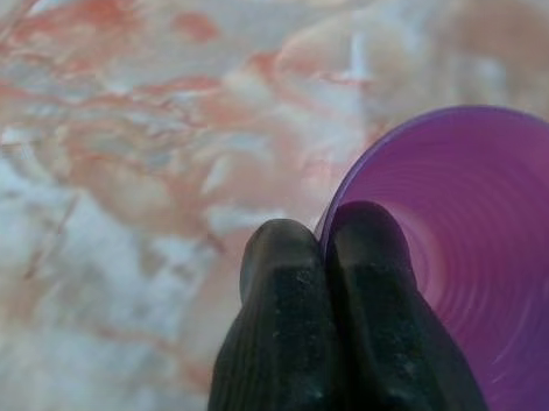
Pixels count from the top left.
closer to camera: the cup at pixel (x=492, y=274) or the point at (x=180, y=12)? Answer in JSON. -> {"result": "cup at pixel (x=492, y=274)"}
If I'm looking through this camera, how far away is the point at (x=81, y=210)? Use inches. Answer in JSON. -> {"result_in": 8.9}
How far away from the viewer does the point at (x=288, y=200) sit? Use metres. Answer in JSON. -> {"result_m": 0.233}
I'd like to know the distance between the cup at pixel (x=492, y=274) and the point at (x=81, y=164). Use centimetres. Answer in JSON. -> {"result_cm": 19.0}
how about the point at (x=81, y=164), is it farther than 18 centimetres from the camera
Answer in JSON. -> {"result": true}
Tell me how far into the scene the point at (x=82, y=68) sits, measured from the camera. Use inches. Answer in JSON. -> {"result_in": 10.2}
